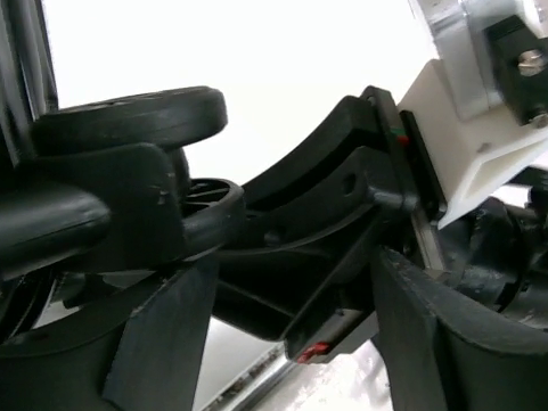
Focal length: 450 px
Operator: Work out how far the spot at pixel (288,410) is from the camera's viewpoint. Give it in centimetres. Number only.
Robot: 31.4
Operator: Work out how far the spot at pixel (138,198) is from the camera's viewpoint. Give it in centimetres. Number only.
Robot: 11.3
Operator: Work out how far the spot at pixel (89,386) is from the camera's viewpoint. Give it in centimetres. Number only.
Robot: 6.7
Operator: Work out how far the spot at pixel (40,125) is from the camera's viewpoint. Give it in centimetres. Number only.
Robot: 11.3
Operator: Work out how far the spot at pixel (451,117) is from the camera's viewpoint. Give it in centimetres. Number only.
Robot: 13.3
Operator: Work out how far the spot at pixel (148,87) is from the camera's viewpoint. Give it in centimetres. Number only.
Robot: 32.9
